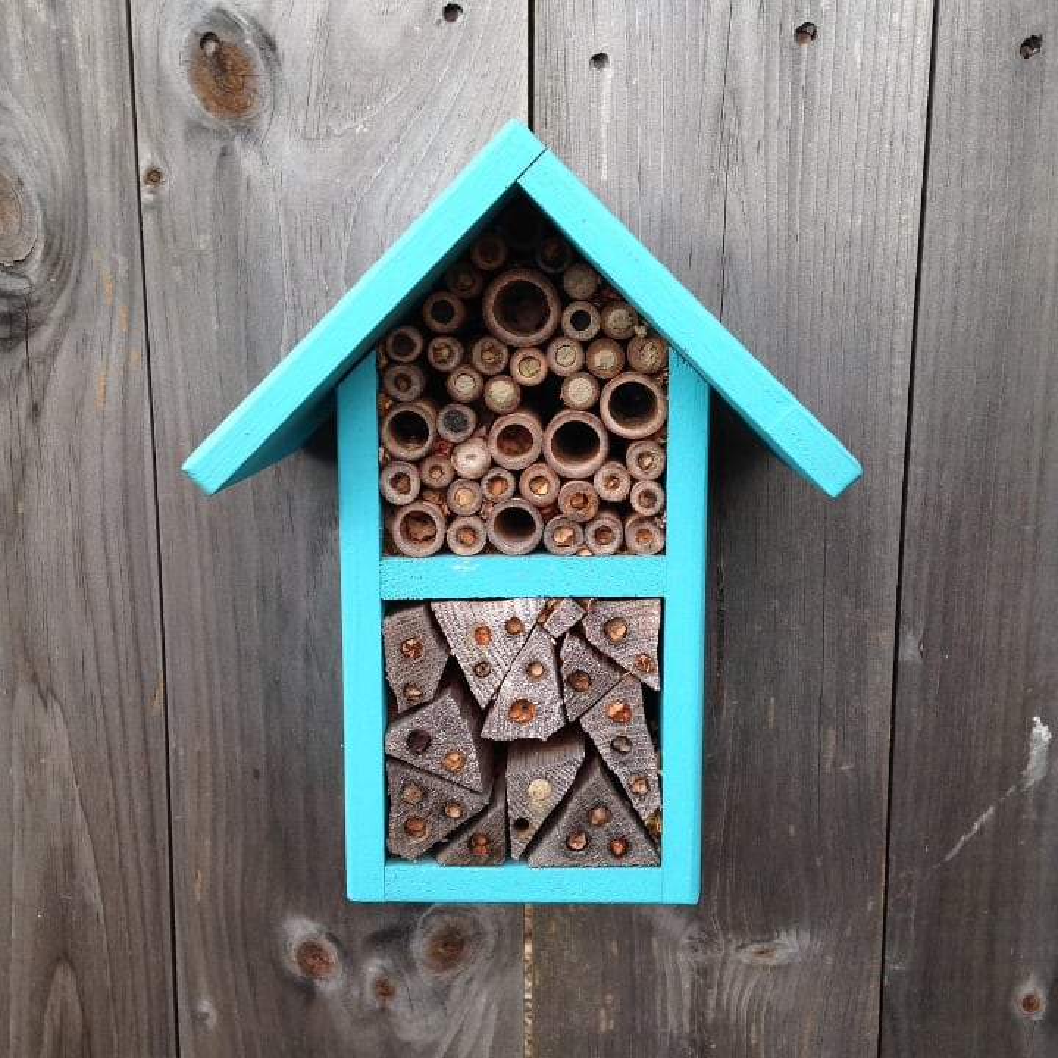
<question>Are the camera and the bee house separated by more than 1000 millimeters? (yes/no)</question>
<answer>No.</answer>
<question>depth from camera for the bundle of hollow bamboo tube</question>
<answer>499 millimeters.</answer>
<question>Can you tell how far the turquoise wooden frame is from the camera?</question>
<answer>492 millimeters.</answer>
